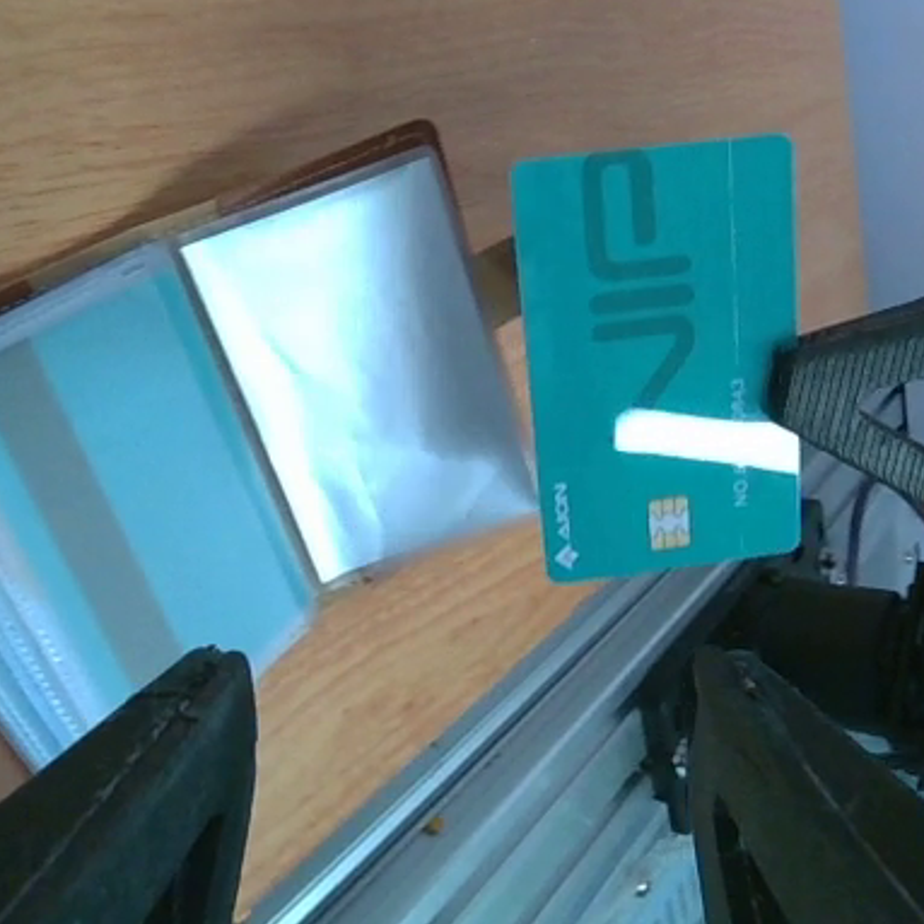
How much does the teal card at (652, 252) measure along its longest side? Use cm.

8

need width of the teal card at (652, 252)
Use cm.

5

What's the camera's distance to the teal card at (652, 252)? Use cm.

18

